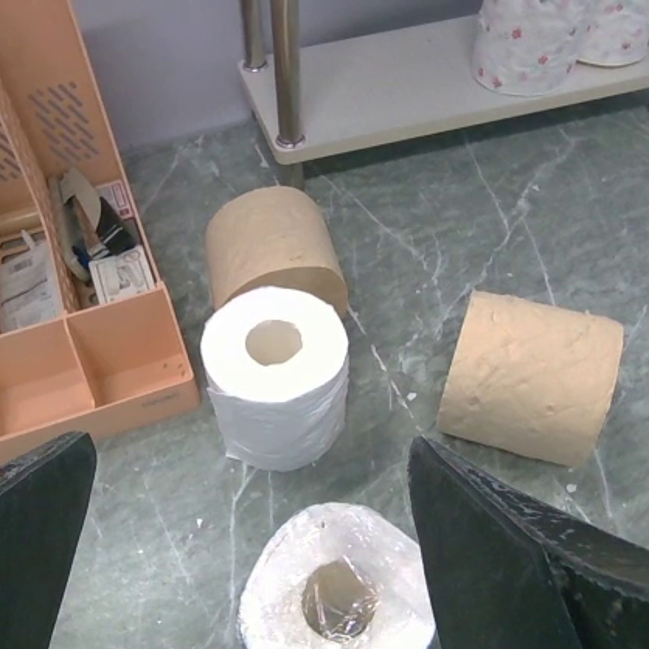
If you were aiming the camera, would you swing it right or left to put the orange organizer located at [128, 373] dead centre?
left
Looking from the bottom of the picture upward, is the blue-wrapped roll located at [333, 629] seen later than the plain white roll located at [275, 373]?
no
